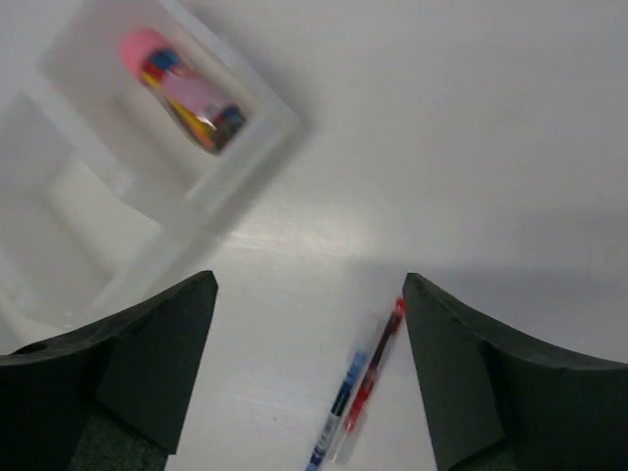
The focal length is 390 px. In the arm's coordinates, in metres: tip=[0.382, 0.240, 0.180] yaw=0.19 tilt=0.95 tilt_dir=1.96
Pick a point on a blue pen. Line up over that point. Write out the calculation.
Blue pen: at (360, 357)
Spot straight below the gripper: (369, 268)
Offset right in the image ~ -0.007 m
Offset up in the image ~ -0.069 m
Image right, in the arm's axes = (cos(yaw), sin(yaw)) = (cos(0.19), sin(0.19)) = (0.982, 0.189)
Image up, in the arm's axes = (-sin(yaw), cos(yaw)) = (-0.189, 0.982)
Move = offset right * image right + offset up * image up = -0.007 * (0.982, 0.189) + (-0.069) * (-0.189, 0.982) = (0.006, -0.069) m
Target = tip + move = (0.382, 0.240) + (0.006, -0.069) = (0.388, 0.171) m
Length of the move = sqrt(0.006**2 + (-0.069)**2) = 0.069 m
Lined up before the move (within 0.02 m)? 0.069 >= 0.02, so no
